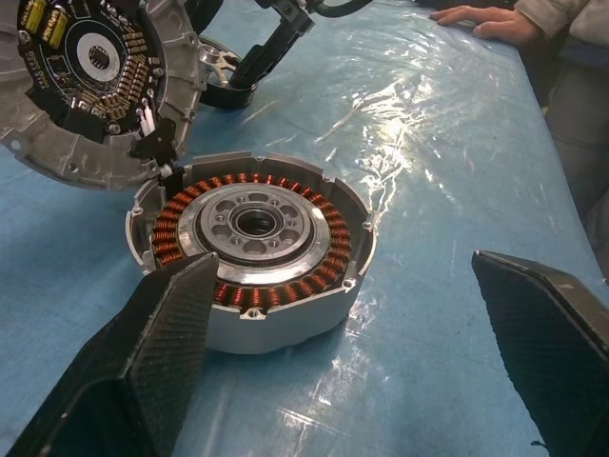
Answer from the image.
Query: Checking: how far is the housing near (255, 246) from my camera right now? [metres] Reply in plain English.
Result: The housing near (255, 246) has a depth from the camera of 0.140 m.
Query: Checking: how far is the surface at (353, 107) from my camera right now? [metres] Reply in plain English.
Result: The surface at (353, 107) has a depth from the camera of 0.315 m.
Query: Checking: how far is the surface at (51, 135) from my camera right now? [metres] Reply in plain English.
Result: The surface at (51, 135) has a depth from the camera of 0.116 m.
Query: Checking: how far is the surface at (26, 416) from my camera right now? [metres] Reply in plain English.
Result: The surface at (26, 416) has a depth from the camera of 0.112 m.
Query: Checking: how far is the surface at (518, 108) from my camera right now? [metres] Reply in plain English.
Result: The surface at (518, 108) has a depth from the camera of 0.390 m.
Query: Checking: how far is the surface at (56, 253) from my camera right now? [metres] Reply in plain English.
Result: The surface at (56, 253) has a depth from the camera of 0.156 m.
